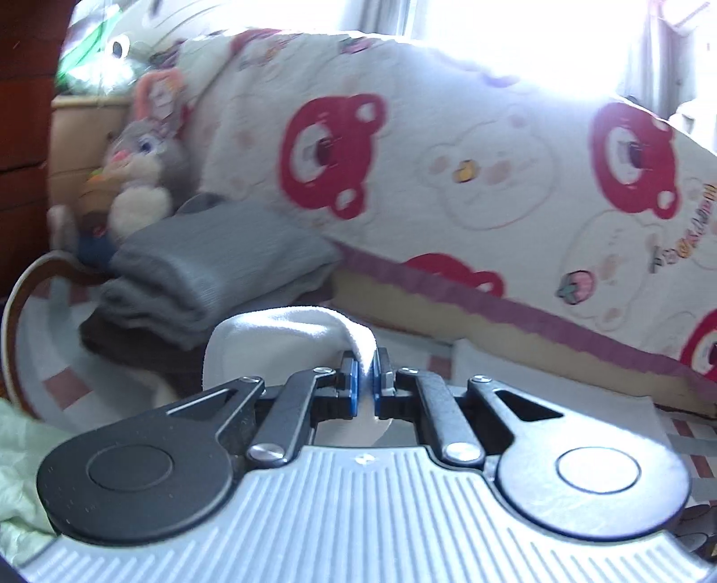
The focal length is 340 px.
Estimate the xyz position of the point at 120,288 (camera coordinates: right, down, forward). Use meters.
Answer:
(-0.243, 0.011, 0.278)

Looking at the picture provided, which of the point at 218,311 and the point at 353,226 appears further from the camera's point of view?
the point at 353,226

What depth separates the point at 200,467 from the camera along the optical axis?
0.171 ft

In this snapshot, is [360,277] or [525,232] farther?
[360,277]

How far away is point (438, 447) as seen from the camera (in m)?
0.062

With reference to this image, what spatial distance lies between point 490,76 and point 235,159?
0.520 metres

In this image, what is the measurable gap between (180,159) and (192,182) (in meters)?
0.062

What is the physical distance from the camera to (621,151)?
442 mm

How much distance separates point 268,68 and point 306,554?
0.779 m

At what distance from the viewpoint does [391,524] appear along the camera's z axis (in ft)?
0.140

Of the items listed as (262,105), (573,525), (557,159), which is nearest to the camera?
(573,525)

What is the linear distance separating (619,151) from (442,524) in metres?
0.665

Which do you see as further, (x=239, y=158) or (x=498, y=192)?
(x=239, y=158)

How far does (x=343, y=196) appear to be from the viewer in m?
0.607

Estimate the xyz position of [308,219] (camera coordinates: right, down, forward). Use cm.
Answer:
(-9.8, -11.3, 63.7)

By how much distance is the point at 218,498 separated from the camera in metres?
0.045

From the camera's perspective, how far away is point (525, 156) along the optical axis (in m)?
0.499

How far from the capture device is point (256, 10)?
1002 millimetres

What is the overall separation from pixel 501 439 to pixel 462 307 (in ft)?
1.804

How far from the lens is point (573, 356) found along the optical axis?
0.550 metres

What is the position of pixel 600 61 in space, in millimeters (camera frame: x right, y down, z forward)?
(620, -560, 561)

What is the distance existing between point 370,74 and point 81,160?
0.644 m

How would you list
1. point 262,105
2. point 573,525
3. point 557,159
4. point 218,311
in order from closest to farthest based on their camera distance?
point 573,525 < point 218,311 < point 557,159 < point 262,105
